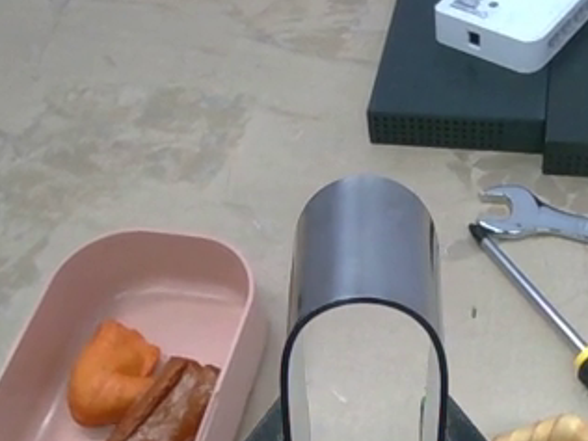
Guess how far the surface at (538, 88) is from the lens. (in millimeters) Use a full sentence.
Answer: The camera sees the surface at (538, 88) at a depth of 452 millimeters.
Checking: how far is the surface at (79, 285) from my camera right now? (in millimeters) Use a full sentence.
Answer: Along the camera's viewing axis, the surface at (79, 285) is 402 millimeters out.
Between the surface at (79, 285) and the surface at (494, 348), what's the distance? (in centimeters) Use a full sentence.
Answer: A straight line from the surface at (79, 285) to the surface at (494, 348) would be 20.2 centimeters long.
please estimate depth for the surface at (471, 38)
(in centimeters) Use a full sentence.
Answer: The estimated depth of the surface at (471, 38) from the camera is 47.3 centimeters.
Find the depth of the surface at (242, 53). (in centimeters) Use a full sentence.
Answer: The surface at (242, 53) is at a depth of 55.7 centimeters.
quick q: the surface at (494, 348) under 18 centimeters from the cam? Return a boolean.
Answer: False
